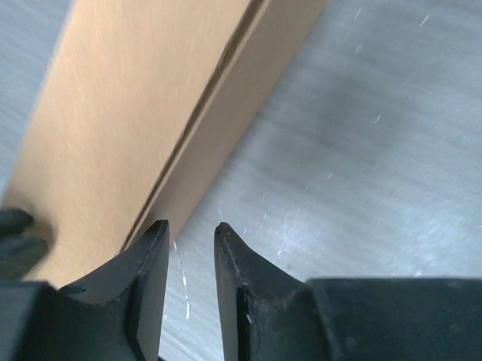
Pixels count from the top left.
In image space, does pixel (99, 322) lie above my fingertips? no
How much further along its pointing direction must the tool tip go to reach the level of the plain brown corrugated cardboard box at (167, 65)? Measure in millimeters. approx. 14 mm
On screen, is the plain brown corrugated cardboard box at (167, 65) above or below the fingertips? above
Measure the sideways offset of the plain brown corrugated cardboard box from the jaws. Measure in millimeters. 6 mm to the left
